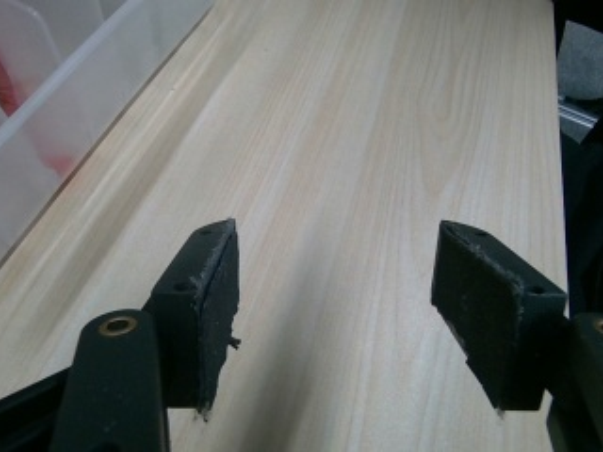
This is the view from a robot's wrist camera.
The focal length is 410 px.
What's farther from the viewpoint: the point at (x=423, y=170) or the point at (x=342, y=264)?
=> the point at (x=423, y=170)
What is the distance between the camera and the bin wall near (x=16, y=161)?
=> ~126 mm
Estimate depth: the point at (x=80, y=228).
=> ~158 mm
the depth at the point at (x=481, y=191)?
=> ~201 mm
Tell which is farther away: the point at (x=530, y=211) or the point at (x=100, y=236).
=> the point at (x=530, y=211)
